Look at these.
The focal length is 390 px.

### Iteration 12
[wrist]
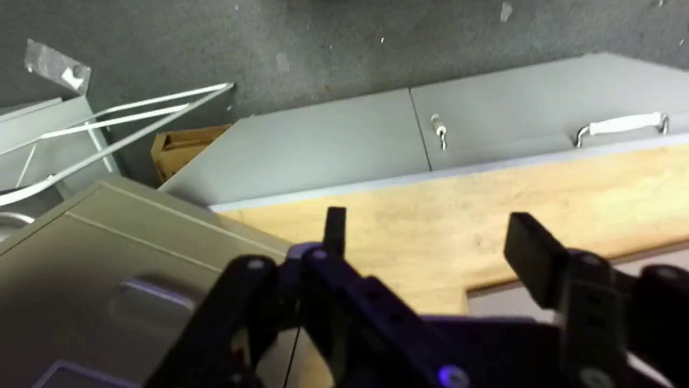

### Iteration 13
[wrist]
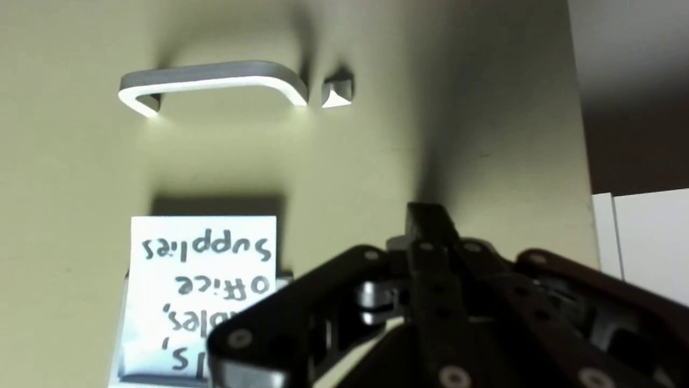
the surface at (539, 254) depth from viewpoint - 12 centimetres
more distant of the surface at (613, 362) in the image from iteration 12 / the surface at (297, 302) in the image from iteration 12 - the surface at (297, 302) in the image from iteration 12
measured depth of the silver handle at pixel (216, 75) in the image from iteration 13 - 21 centimetres
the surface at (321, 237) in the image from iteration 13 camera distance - 22 centimetres
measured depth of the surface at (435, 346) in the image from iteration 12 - 8 centimetres
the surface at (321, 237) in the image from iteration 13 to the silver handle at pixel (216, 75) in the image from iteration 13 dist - 10 centimetres
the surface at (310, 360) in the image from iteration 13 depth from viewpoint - 9 centimetres
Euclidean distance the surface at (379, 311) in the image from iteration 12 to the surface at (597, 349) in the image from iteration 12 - 4 centimetres
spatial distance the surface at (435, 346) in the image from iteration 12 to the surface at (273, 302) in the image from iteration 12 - 5 centimetres
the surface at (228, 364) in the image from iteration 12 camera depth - 8 centimetres
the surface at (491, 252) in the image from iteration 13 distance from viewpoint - 13 centimetres
